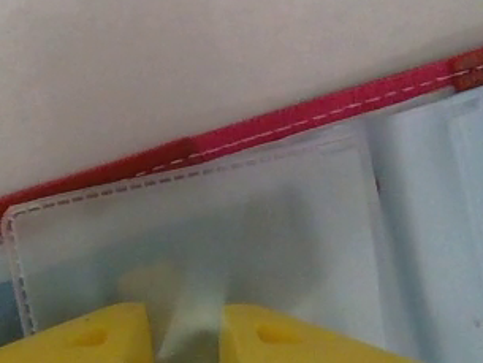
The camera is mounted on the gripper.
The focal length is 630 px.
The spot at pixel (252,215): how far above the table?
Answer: 0.0 centimeters
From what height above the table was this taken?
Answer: 9.9 centimeters
